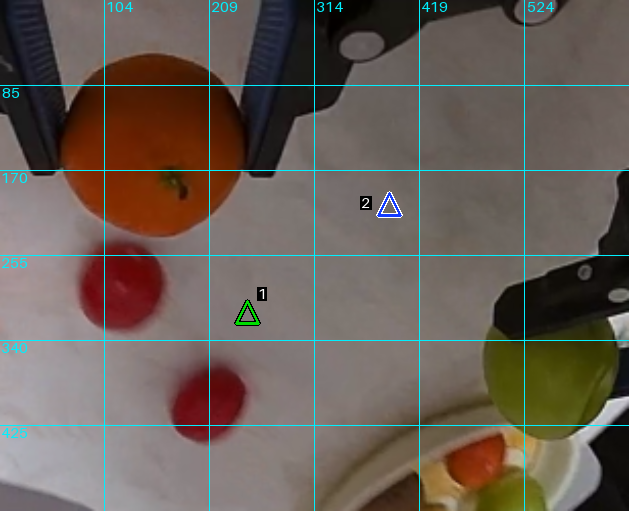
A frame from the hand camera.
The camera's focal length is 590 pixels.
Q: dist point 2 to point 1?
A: 2.9 inches
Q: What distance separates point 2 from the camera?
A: 9.3 inches
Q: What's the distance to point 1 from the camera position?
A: 9.5 inches
